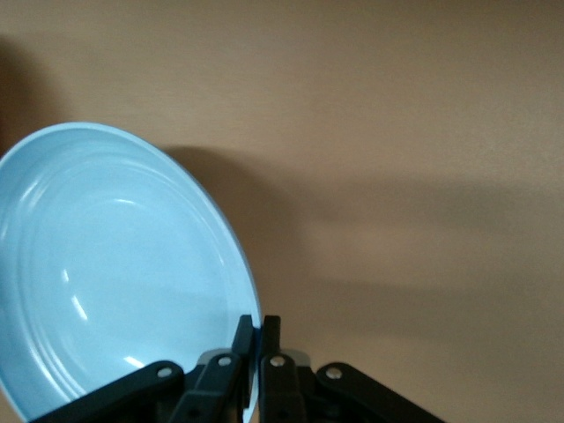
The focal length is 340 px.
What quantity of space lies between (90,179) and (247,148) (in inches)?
3.76

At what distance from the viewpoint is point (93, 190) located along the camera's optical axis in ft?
0.543

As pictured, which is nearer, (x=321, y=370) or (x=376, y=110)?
(x=321, y=370)

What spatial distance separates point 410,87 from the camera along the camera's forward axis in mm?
210

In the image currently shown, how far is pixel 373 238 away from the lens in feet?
0.747

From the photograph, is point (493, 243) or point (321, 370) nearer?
point (321, 370)

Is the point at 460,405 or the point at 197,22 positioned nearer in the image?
the point at 197,22

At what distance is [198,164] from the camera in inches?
8.97

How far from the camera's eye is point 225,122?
0.222 m

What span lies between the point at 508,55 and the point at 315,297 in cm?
19.3

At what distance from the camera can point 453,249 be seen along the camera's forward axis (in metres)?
0.225

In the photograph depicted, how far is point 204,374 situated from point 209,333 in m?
0.061

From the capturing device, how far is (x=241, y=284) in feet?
0.533

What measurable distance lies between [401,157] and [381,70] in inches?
2.16

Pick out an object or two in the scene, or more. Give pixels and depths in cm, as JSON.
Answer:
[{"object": "blue plate", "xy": [115, 273], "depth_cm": 17.5}]

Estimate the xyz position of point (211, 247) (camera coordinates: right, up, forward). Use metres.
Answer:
(-0.034, -0.016, 0.163)

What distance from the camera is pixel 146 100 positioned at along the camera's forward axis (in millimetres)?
225

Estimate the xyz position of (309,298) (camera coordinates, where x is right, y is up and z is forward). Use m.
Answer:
(0.018, -0.060, 0.238)
